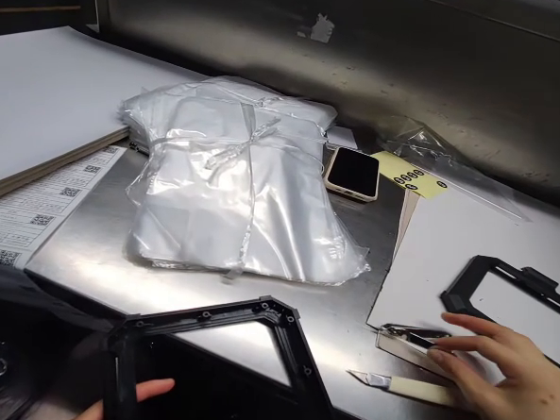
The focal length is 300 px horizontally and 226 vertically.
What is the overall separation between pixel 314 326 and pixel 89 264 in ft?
0.654

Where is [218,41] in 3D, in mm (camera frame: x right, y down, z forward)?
(-113, -396, 558)

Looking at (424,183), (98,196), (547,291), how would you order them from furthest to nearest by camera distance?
1. (424,183)
2. (547,291)
3. (98,196)

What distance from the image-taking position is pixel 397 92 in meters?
0.556

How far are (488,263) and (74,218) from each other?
17.45 inches

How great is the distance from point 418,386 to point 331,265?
0.135 meters

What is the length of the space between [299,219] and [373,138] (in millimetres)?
380

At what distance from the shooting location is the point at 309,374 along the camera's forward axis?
0.659ft

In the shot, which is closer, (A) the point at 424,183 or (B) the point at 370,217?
(B) the point at 370,217

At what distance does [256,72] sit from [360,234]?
1.516 feet

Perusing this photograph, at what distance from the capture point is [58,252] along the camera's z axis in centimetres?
21.7

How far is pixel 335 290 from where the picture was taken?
288 mm

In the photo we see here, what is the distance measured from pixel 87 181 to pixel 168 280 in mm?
172

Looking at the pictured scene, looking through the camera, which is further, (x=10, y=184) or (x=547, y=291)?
(x=547, y=291)

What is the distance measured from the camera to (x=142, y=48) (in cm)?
59.4

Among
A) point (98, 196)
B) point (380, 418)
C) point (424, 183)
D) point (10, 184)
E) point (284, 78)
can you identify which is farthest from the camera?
point (284, 78)

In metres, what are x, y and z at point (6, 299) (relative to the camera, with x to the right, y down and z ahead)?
(-0.281, 0.122, 0.259)

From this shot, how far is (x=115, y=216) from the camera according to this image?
26.6 cm

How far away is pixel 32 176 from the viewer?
249 mm

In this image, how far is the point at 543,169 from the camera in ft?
1.970

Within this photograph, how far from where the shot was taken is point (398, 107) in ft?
1.868

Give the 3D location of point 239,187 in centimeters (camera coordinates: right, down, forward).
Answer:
(-4.5, -3.1, 32.3)

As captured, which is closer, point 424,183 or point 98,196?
point 98,196
